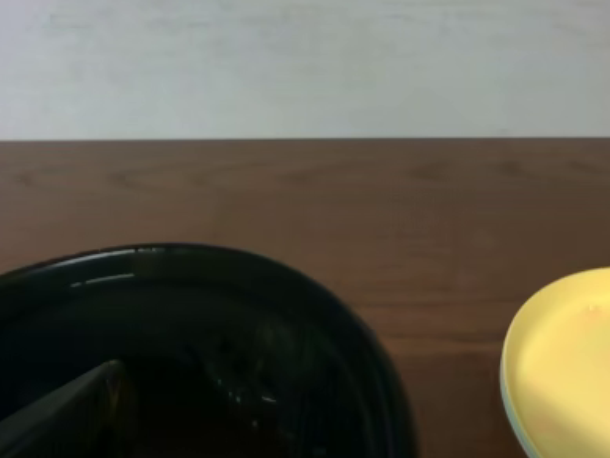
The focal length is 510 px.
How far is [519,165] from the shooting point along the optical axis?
0.522 m

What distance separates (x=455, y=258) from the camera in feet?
1.309

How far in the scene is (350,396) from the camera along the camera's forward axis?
0.291m

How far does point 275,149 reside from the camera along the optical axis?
0.607m

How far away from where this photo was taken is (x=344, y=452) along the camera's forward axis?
267mm

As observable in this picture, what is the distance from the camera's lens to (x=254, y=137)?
25.44 inches

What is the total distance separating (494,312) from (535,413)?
0.088m

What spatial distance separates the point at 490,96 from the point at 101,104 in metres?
0.472

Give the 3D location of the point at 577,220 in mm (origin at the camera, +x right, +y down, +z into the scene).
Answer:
(242, -7, 425)

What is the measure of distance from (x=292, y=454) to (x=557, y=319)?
0.590 ft

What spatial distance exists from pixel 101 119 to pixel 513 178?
504 mm

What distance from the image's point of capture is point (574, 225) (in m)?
0.419

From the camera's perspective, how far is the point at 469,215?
1.470ft

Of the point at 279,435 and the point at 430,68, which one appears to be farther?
the point at 430,68

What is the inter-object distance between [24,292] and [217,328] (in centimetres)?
15.0

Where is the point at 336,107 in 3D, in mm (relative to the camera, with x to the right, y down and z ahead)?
(38, -146, 605)

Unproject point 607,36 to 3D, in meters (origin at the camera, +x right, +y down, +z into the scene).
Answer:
(0.327, -0.209, 0.504)

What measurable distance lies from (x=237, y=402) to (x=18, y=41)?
0.542 m

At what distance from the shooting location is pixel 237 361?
33.1cm

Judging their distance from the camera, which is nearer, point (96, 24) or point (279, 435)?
point (279, 435)
